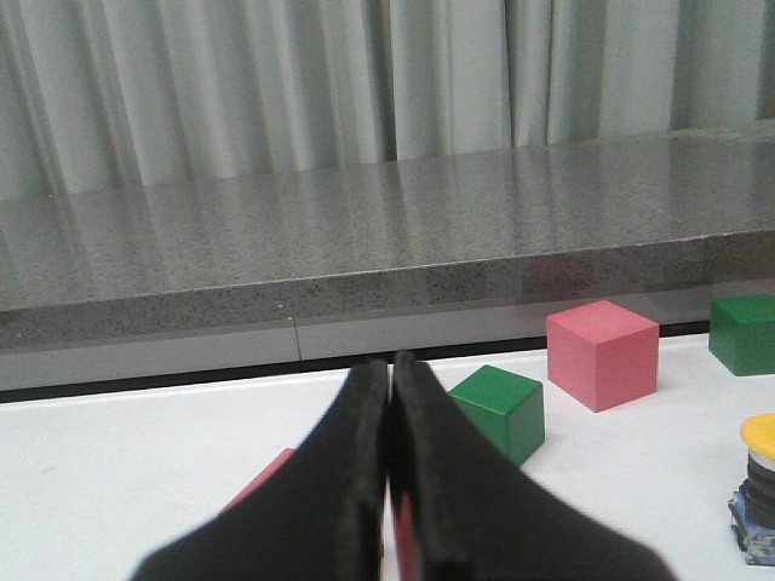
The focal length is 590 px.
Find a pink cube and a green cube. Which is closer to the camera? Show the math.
Pink cube: at (603, 345), depth ~ 44.6 cm
Green cube: at (501, 400), depth ~ 40.5 cm
Compare the depths: 40.5 < 44.6
Answer: green cube
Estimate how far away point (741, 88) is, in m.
1.141
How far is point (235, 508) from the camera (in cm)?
6.8
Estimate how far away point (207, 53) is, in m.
1.071
